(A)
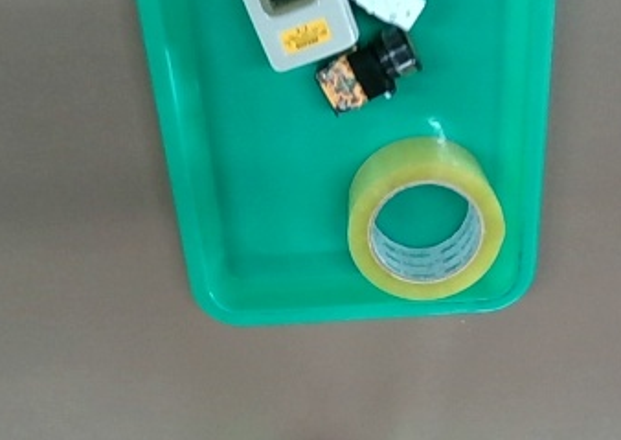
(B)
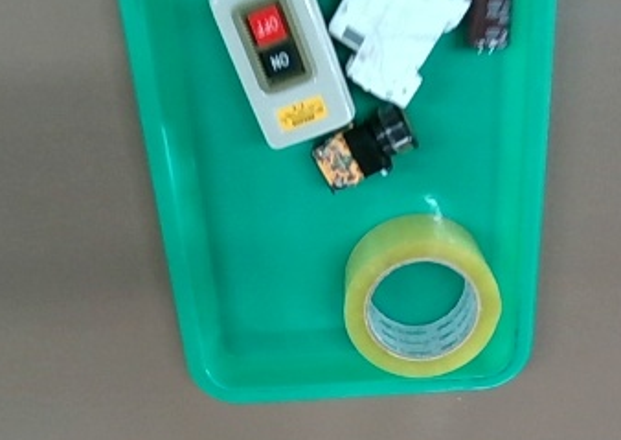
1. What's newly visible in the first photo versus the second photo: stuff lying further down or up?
down
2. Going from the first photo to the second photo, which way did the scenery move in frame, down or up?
down
